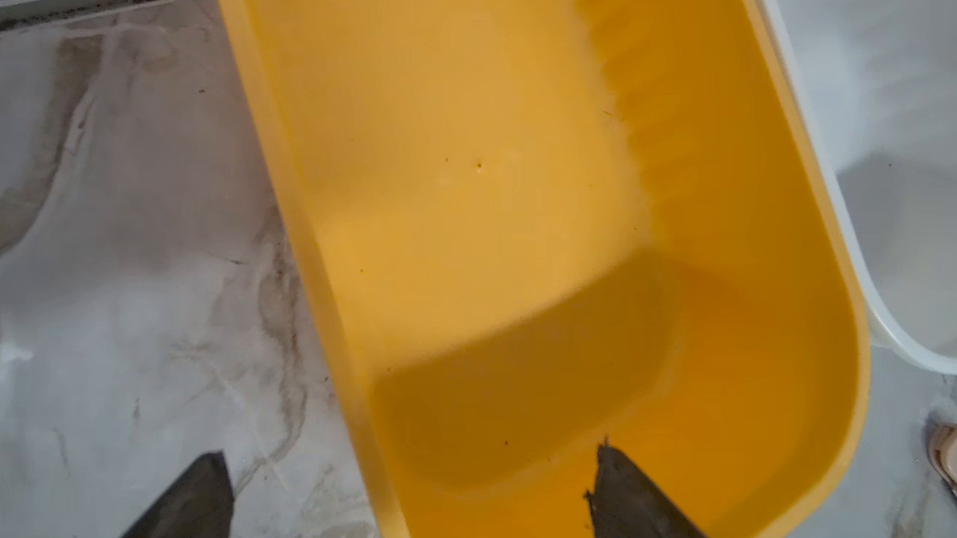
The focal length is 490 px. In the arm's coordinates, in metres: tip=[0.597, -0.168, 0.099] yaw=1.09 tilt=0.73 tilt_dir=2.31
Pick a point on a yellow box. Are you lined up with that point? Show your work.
Yellow box: pixel (477, 87)
Going straight down, the gripper lands at: (395, 458)
Offset right in the picture ≈ 0.047 m
Offset up in the picture ≈ 0.110 m
Picture right, in the arm's axes = (cos(yaw), sin(yaw)) = (cos(1.09), sin(1.09)) = (0.462, 0.887)
Picture up, in the arm's axes = (-sin(yaw), cos(yaw)) = (-0.887, 0.462)
Move = offset right * picture right + offset up * picture up = 0.047 * (0.462, 0.887) + 0.110 * (-0.887, 0.462) = (-0.076, 0.093) m
New position = tip + move = (0.597, -0.168) + (-0.076, 0.093) = (0.521, -0.075) m
Length of the move = sqrt((-0.076)^2 + 0.093^2) = 0.120 m
Lined up (within 0.02 m)? 0.120 >= 0.02, so no
